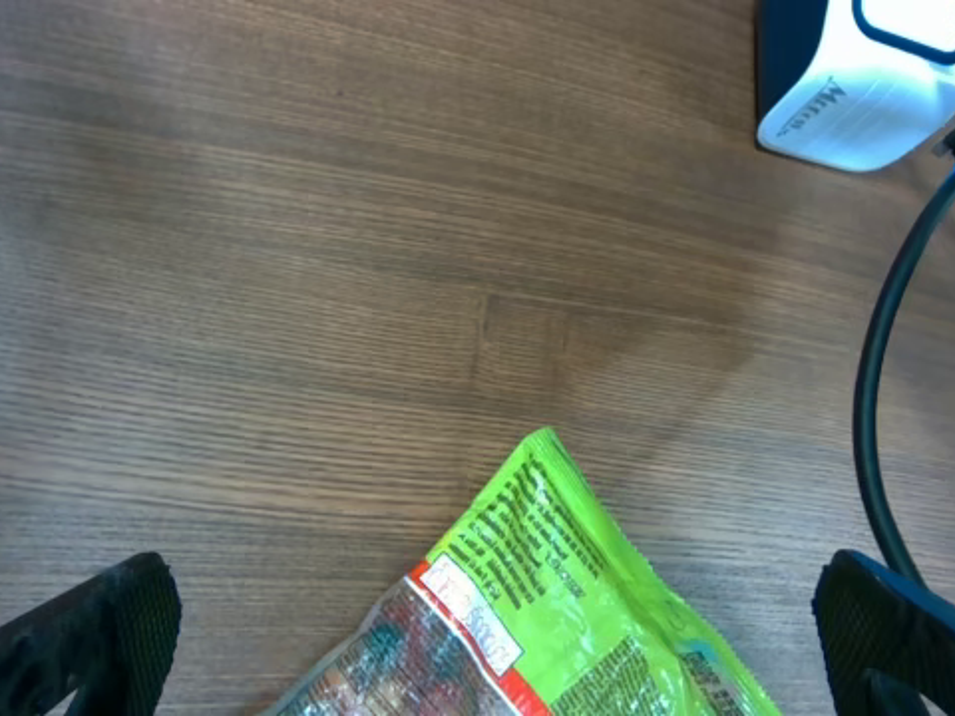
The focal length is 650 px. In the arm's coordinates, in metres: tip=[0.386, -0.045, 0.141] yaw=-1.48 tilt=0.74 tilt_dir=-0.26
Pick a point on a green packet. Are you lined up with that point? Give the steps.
Green packet: pixel (532, 625)
Spot straight below the gripper: (374, 543)
Gap right in the picture ~ 0.054 m
Gap up in the picture ~ -0.028 m
Picture right, in the arm's axes = (cos(yaw), sin(yaw)) = (cos(-1.48), sin(-1.48)) = (0.091, -0.996)
Picture up, in the arm's axes = (-sin(yaw), cos(yaw)) = (0.996, 0.091)
Move = gap right * picture right + gap up * picture up = 0.054 * (0.091, -0.996) + (-0.028) * (0.996, 0.091) = (-0.023, -0.056) m
Target = tip + move = (0.386, -0.045) + (-0.023, -0.056) = (0.363, -0.101) m
Length of the move = sqrt((-0.023)**2 + (-0.056)**2) = 0.061 m
Lined up (within 0.02 m)? 0.061 >= 0.02, so no
